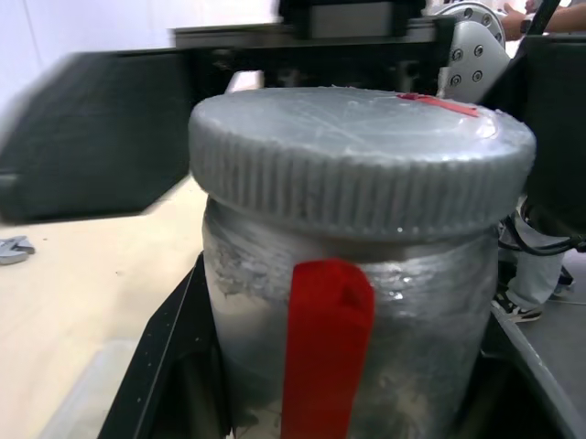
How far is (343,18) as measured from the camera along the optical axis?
8.3 cm

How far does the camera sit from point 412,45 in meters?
0.090

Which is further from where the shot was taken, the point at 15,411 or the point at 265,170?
the point at 15,411

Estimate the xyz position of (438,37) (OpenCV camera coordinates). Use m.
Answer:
(0.036, -0.046, 0.089)

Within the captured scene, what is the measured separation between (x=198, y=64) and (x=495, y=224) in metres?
0.075

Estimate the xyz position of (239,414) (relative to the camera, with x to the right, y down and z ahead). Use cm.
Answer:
(-1.0, 3.5, 6.5)

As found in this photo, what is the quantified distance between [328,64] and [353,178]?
5.4 cm

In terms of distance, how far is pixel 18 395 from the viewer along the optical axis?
0.222 metres

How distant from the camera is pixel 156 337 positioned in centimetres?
6.0

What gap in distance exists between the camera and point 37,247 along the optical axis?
364 millimetres

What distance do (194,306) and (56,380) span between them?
9.15 inches

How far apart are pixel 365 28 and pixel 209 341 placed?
0.253 ft

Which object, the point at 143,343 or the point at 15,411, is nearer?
the point at 143,343

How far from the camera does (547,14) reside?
19.5cm

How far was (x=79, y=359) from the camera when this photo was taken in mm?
246

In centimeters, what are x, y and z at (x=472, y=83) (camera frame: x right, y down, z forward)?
(9.2, -7.1, 18.5)

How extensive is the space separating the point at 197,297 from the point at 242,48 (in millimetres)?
63

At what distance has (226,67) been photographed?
0.301 ft

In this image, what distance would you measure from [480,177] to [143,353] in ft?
0.192

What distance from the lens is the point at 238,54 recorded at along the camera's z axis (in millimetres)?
92

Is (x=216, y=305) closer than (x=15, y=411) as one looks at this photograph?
Yes
